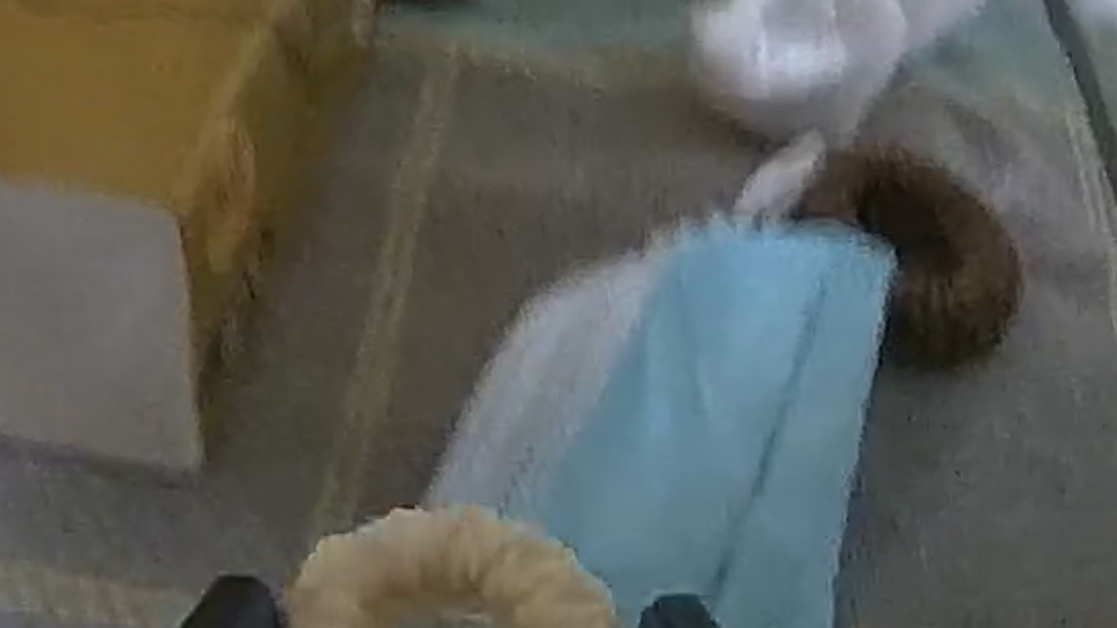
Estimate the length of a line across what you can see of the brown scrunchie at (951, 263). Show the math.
Actual span ≈ 4.6 cm
Edge pixels: (851, 149), (988, 352)
Span in pixels = √((988 - 851)² + (352 - 149)²) = 245 px
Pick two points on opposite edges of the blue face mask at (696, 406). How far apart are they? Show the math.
Actual span ≈ 5.5 cm
Edge pixels: (514, 324), (852, 477)
Span in pixels = √((852 - 514)² + (477 - 324)²) = 371 px
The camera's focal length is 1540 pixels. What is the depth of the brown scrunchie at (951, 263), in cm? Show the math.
Depth = focal length × actual span / span in pixels = 1540 × 4.6 / 245 = 28.9 cm
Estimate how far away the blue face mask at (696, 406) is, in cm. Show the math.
Depth = focal length × actual span / span in pixels = 1540 × 5.5 / 371 = 22.8 cm
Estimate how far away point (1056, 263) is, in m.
0.293
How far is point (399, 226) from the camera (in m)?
0.298
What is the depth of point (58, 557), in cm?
23.5
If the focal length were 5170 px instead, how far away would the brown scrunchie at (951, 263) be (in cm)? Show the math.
Depth = focal length × actual span / span in pixels = 5170 × 4.6 / 245 = 97.1 cm
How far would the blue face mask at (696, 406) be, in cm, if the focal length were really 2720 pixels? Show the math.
Depth = focal length × actual span / span in pixels = 2720 × 5.5 / 371 = 40.3 cm
